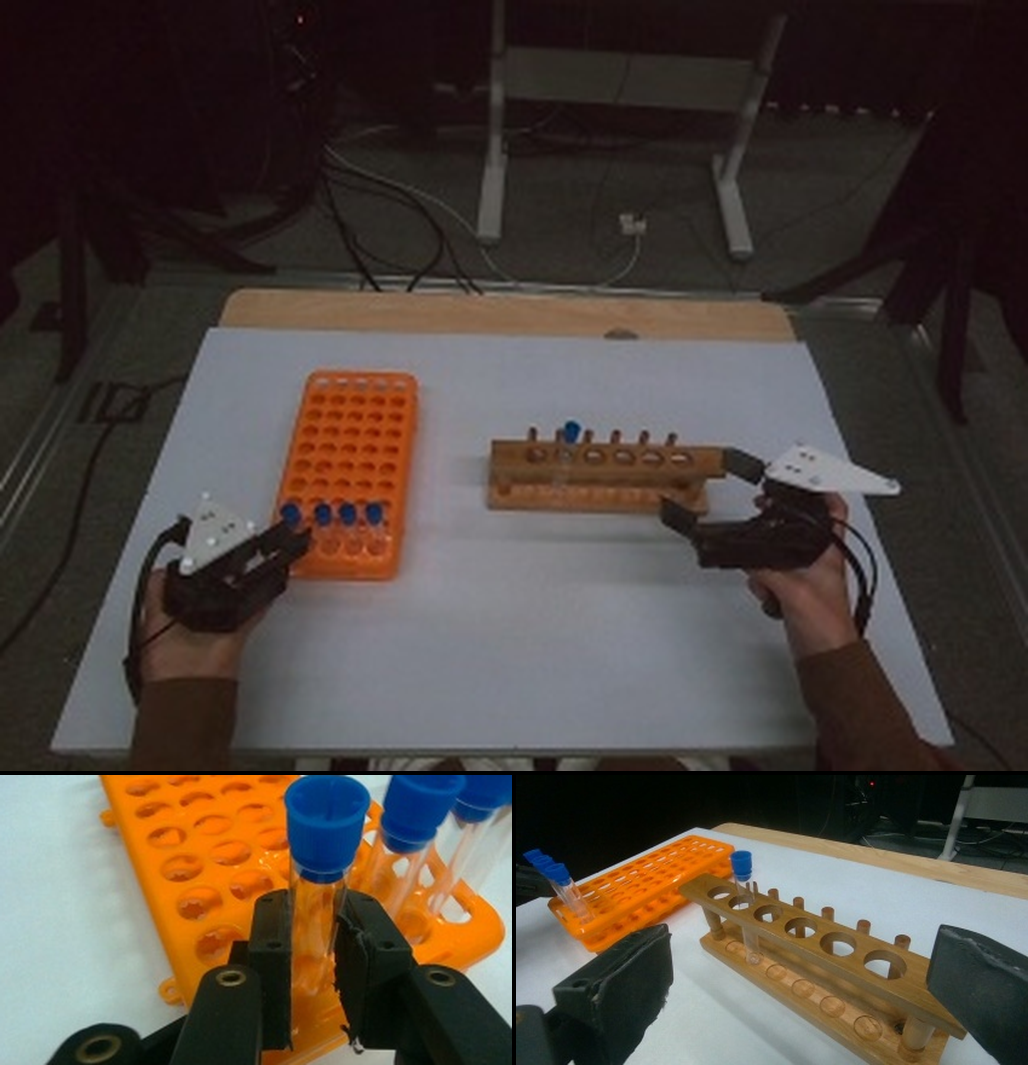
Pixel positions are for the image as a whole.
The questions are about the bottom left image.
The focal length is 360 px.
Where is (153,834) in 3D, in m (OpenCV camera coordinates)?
(-0.048, -0.041, 0.174)

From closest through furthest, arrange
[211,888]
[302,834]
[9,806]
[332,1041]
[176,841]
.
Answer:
[302,834] → [332,1041] → [211,888] → [176,841] → [9,806]

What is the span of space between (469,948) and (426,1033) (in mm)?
85

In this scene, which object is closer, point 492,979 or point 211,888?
point 211,888

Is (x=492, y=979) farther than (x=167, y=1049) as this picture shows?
Yes

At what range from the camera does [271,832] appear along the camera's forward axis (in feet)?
0.567

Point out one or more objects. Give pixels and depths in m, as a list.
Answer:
- blue cap (325, 851): 0.063 m
- orange plastic tube rack (201, 834): 0.174 m

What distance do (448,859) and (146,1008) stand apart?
140 millimetres

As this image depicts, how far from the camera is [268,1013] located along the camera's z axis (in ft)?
0.270

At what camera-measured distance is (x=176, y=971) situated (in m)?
0.130

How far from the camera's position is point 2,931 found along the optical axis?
0.200 metres

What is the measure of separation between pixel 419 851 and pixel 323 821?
0.135 feet

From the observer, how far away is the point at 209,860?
16.1 cm

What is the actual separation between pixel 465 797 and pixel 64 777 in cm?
29.8

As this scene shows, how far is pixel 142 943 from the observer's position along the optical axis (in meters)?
0.193

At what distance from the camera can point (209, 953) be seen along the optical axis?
13.4 centimetres

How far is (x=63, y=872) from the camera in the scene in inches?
8.92

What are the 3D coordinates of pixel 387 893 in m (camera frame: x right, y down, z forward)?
(0.034, -0.007, 0.090)
